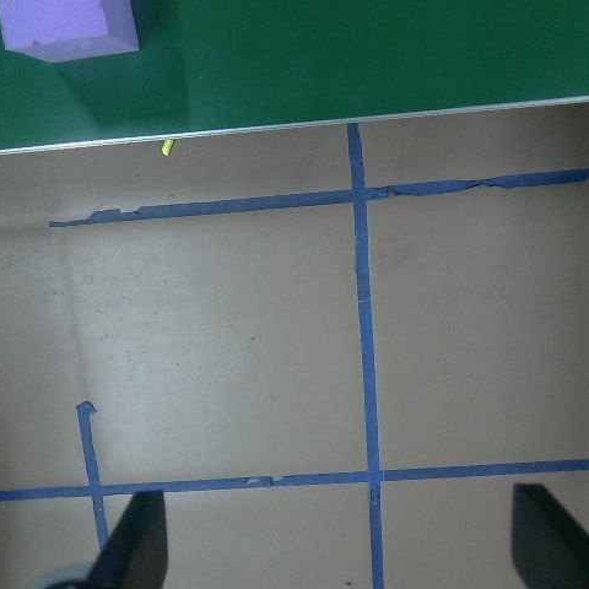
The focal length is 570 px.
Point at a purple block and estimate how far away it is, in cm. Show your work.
Position in the image: (53, 31)
Edge pixels: (1, 31), (135, 31)
Apparent span = 135 - 1 = 134 px
Physical span ~ 7.6 cm
Depth = focal length * physical span / apparent span = 570 * 7.6 / 134 = 32.3 cm
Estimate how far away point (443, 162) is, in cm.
44.0
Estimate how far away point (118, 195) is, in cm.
45.6
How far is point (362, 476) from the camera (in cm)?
49.4
